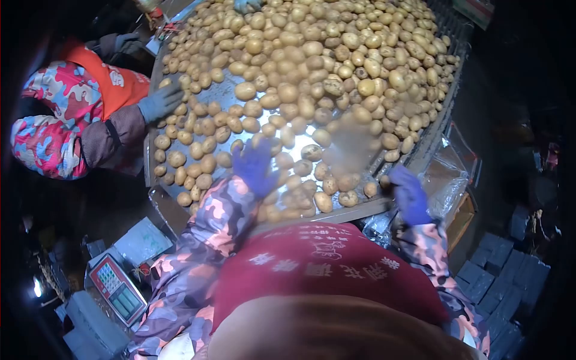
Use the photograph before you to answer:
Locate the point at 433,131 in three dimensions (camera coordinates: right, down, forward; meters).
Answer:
(0.461, -0.170, 0.451)

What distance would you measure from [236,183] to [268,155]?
12.6cm

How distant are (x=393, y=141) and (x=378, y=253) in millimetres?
359

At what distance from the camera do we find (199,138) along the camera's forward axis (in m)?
0.496

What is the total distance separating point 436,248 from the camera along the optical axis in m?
0.283

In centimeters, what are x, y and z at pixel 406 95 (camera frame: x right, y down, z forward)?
(34.6, -26.8, 43.2)

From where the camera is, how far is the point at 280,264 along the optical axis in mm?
187

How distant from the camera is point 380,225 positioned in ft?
1.627

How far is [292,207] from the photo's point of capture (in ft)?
1.591

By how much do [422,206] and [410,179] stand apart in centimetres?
6.6

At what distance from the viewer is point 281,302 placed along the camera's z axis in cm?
12.2

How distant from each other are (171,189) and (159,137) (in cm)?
17.4

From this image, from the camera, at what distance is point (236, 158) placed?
45.1 centimetres

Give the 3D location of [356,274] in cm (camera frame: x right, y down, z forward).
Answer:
(6.6, 9.3, 16.4)

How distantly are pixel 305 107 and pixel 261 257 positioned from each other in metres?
0.362

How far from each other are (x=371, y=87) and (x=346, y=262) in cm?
43.2

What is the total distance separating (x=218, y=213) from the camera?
12.94 inches

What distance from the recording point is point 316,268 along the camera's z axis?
6.82 inches
